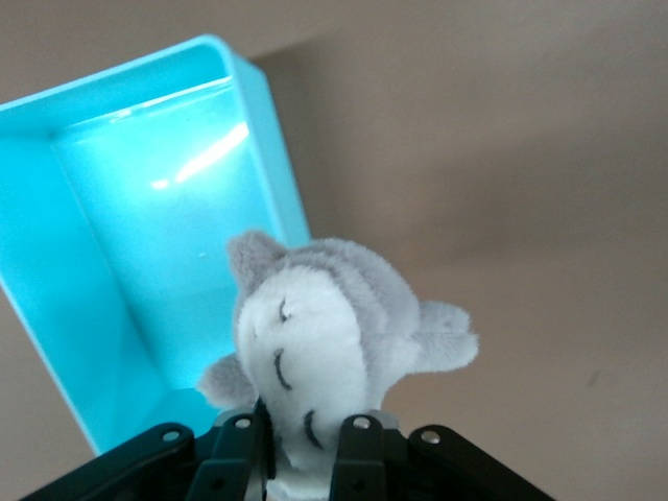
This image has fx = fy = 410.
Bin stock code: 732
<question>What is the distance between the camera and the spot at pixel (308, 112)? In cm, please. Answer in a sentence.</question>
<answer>The range from the camera to the spot at pixel (308, 112) is 34.1 cm.</answer>
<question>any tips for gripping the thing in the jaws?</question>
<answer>It's a soft plush, so a gentle squeeze that lets the fabric compress should hold it fine.</answer>
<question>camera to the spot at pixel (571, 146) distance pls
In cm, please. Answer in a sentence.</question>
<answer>The camera is separated from the spot at pixel (571, 146) by 32.7 cm.</answer>
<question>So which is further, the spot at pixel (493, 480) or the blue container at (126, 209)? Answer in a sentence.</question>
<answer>Checking the spot at pixel (493, 480) against the blue container at (126, 209), the farther from the camera turns out to be the blue container at (126, 209).</answer>
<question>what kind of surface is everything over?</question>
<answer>a plain brownish surface</answer>
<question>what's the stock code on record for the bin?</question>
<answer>732</answer>
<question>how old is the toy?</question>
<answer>Can't tell its age from a photo.</answer>
